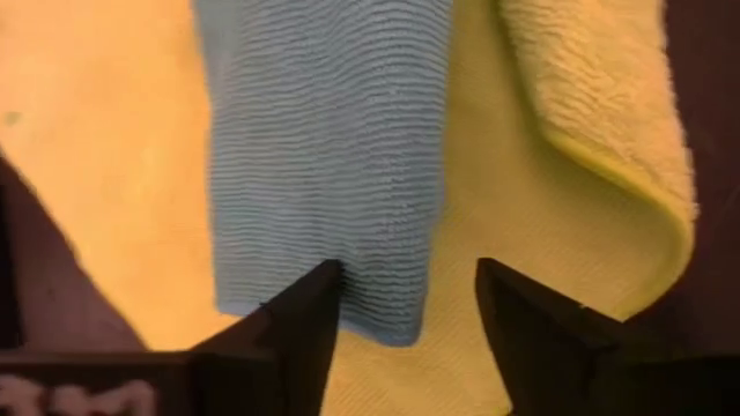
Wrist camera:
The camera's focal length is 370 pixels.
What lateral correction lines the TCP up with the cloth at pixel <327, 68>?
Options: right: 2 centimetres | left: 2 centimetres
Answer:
left: 2 centimetres
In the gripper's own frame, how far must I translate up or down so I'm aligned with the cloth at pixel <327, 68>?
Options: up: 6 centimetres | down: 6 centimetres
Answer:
up: 6 centimetres
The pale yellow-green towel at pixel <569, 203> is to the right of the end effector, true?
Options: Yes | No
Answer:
Yes
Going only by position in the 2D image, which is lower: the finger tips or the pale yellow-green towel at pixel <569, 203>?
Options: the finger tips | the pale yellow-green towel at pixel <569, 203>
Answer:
the finger tips
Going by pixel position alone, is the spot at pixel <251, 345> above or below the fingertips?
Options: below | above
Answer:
below
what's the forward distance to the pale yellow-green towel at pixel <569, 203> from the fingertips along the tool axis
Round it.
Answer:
1 centimetre
